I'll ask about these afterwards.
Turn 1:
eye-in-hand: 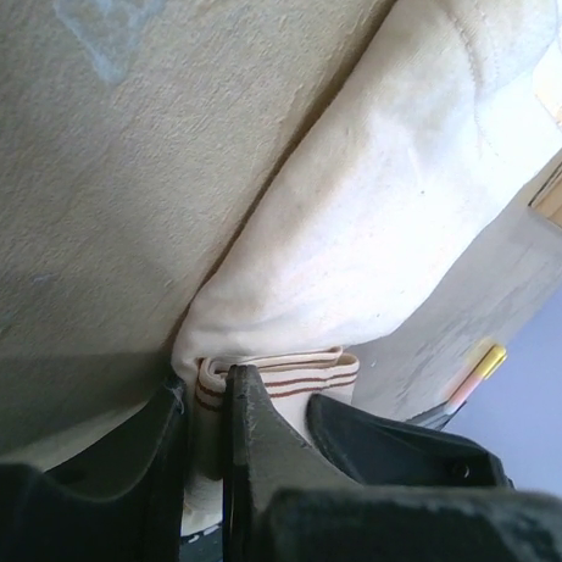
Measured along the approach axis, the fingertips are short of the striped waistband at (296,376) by 0.008 meters.
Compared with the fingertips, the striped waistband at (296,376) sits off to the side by 0.023 meters to the right.
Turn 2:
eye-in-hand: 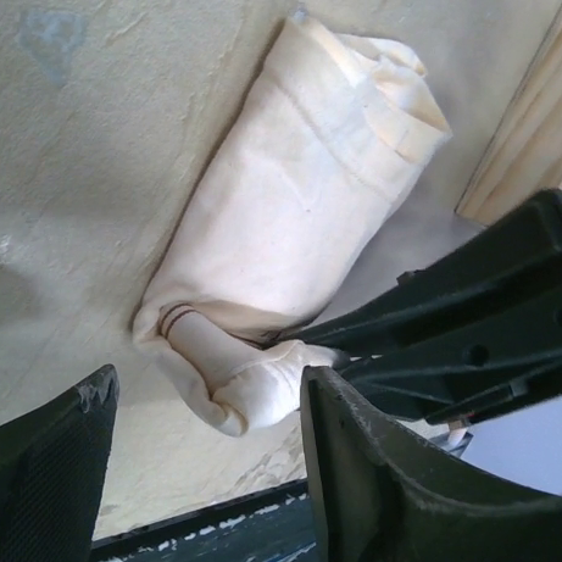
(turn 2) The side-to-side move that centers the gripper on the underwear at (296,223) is 0.026 meters to the right.
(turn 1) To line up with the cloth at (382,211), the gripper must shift right.
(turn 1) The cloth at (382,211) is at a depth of 0.131 meters.
